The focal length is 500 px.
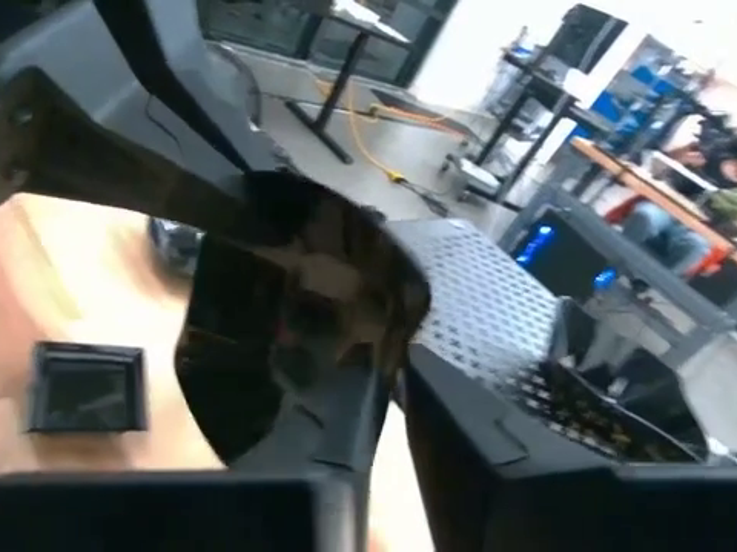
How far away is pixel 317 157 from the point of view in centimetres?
297.3

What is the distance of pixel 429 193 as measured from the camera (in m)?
3.423

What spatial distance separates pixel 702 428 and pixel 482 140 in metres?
4.092

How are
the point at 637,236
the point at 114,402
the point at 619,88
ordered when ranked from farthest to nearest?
1. the point at 619,88
2. the point at 637,236
3. the point at 114,402

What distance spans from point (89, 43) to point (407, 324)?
0.092 meters

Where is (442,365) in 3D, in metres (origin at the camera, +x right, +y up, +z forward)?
(0.014, -0.017, 0.092)

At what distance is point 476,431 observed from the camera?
0.219 ft

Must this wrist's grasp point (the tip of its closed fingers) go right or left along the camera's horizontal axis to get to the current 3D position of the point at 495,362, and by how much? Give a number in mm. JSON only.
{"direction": "right", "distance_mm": 67}

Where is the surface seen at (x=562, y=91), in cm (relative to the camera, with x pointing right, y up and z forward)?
(122.2, 116.7, 318.1)

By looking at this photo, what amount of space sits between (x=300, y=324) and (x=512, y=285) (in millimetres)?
289

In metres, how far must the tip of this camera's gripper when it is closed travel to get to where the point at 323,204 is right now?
0.043

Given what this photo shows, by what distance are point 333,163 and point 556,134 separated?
1589 mm

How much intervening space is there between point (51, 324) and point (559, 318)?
321mm

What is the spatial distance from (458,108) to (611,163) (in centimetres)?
234.7

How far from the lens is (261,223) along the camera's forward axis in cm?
13.6

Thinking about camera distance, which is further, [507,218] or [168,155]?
[507,218]

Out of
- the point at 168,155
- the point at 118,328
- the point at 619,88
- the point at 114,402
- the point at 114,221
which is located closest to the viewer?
the point at 168,155

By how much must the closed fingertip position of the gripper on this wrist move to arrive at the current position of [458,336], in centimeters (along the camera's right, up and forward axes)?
(4.7, -1.7, 18.5)

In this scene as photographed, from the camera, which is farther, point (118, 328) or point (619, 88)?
point (619, 88)

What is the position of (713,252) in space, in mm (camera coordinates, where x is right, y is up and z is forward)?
(2060, 142, 3051)

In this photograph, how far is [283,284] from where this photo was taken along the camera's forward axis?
14.3 centimetres

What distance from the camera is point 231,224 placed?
137mm

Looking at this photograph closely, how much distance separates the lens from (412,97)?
494.3 centimetres

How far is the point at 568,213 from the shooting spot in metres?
2.792

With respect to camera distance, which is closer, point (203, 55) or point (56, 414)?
point (203, 55)

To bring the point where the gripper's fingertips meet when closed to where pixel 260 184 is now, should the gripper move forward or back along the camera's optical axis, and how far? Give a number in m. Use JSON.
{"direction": "forward", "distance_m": 0.024}

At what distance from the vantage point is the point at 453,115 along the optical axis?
4813mm
